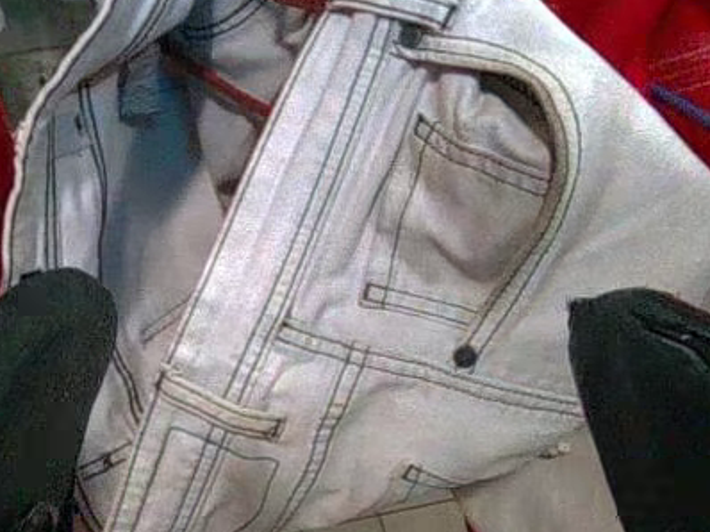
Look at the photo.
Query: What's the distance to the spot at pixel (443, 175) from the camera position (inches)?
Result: About 11.2 inches.
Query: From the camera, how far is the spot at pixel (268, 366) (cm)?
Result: About 26.0 centimetres.
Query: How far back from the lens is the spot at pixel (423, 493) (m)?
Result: About 0.313 metres.
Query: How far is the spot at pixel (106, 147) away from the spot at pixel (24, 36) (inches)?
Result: About 24.1 inches.
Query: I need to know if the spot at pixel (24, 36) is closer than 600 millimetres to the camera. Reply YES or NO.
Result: NO.
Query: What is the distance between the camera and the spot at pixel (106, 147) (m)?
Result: About 0.332 metres.
